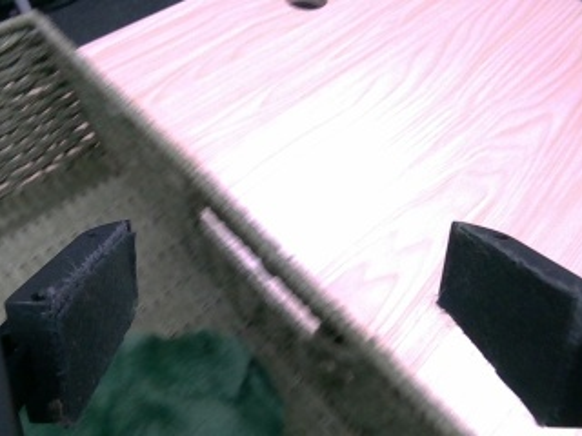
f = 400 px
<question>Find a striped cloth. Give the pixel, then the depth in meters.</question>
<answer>I can't tell, because I don't see any striped cloth.</answer>
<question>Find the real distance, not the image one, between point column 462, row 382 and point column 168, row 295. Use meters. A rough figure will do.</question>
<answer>0.19 meters</answer>
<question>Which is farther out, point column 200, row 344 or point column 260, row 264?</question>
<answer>point column 200, row 344</answer>
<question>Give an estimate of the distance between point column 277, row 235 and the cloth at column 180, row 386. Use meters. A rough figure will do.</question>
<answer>0.14 meters</answer>
